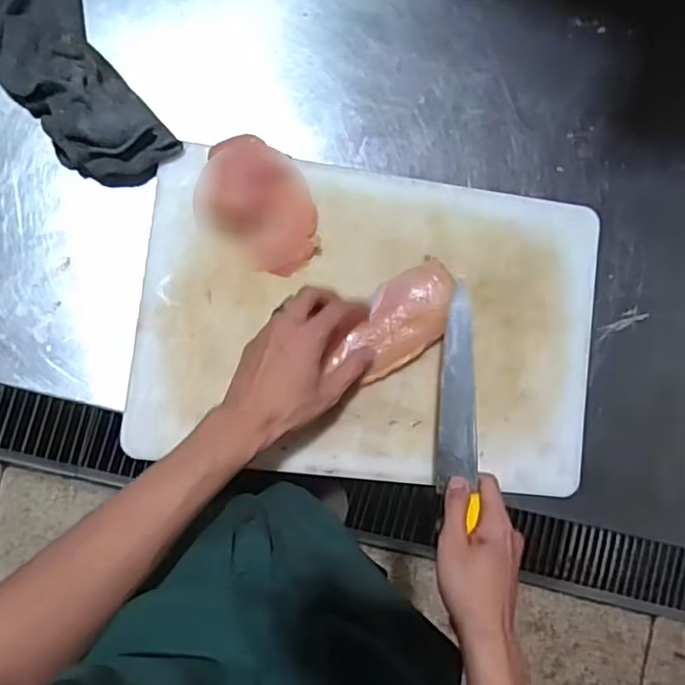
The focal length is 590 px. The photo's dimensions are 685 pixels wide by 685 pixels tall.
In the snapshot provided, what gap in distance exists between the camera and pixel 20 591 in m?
0.333

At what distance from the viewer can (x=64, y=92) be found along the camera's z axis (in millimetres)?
521

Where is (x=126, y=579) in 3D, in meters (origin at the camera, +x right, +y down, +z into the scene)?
(-0.134, 0.148, 0.367)

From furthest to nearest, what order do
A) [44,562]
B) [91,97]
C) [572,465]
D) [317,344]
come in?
[572,465] → [91,97] → [317,344] → [44,562]

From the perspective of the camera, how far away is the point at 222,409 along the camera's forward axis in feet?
1.492

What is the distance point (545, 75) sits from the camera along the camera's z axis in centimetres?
63.0

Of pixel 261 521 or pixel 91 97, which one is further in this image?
pixel 91 97

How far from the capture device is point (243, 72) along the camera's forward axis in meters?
0.591

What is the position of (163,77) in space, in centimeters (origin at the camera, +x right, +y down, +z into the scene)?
(-17.4, -25.8, 57.3)

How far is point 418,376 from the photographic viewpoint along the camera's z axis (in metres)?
0.579

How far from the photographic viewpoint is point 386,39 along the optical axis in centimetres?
60.7

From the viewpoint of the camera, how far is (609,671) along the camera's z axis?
149.3 cm

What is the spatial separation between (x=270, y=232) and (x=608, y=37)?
0.442 meters

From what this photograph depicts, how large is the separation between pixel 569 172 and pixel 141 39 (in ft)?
1.488

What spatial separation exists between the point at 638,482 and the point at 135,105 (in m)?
0.635

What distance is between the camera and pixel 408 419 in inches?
22.71

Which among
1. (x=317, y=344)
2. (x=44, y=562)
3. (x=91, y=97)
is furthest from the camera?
(x=91, y=97)

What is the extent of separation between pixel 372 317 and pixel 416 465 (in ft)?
0.494

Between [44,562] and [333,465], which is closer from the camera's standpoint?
[44,562]

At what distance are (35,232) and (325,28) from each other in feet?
1.144

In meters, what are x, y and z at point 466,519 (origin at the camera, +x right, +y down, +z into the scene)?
(0.105, 0.150, 0.498)

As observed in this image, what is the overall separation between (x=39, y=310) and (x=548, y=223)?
50.2 cm

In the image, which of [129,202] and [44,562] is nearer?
[44,562]
